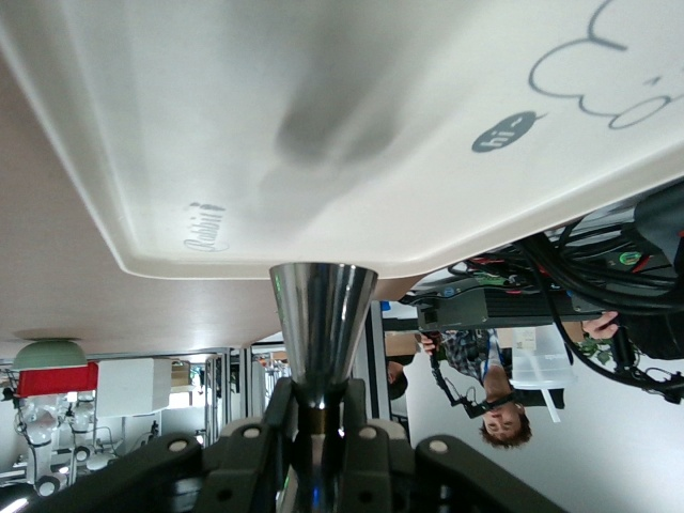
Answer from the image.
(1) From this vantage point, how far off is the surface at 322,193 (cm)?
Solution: Around 19.1 cm.
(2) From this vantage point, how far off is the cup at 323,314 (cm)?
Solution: Around 13.5 cm.
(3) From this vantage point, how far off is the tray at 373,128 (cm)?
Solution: Around 13.9 cm.
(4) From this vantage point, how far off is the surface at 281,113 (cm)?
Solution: Around 12.7 cm.
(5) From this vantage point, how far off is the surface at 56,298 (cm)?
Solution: Around 40.3 cm.
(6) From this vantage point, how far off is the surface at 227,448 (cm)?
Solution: Around 11.0 cm.
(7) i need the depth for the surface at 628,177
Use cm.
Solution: Around 18.2 cm.
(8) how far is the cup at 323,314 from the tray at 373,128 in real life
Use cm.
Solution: Around 6.4 cm.
